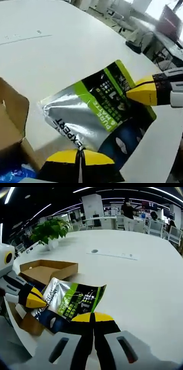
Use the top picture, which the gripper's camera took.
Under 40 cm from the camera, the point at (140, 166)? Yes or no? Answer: Yes.
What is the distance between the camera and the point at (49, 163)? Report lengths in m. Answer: 0.072 m.
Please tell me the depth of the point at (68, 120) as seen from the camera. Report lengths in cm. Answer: 13.3 cm.
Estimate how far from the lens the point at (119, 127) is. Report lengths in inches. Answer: 6.0 in.
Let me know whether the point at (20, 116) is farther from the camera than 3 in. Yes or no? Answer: Yes.
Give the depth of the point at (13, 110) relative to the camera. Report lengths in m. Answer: 0.119 m.
